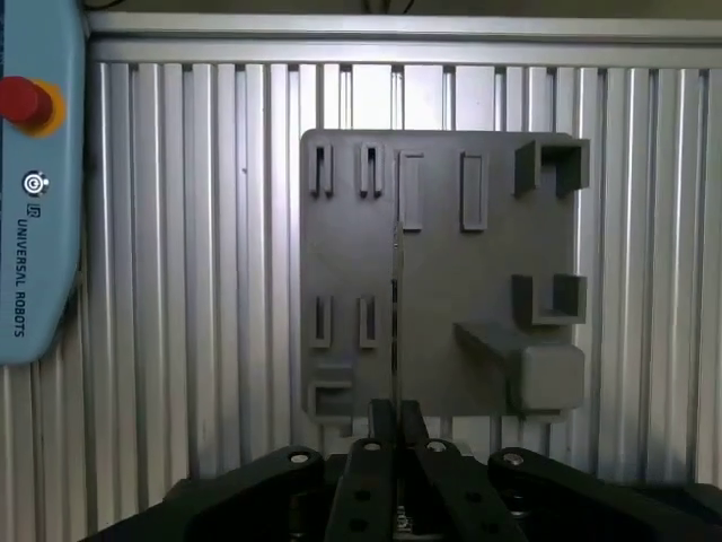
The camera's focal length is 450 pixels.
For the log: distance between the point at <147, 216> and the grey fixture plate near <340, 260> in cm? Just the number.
15.1
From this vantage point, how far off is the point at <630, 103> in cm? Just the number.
34.4
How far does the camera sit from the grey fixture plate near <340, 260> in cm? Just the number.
33.6
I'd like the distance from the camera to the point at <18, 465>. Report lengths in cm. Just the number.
34.1
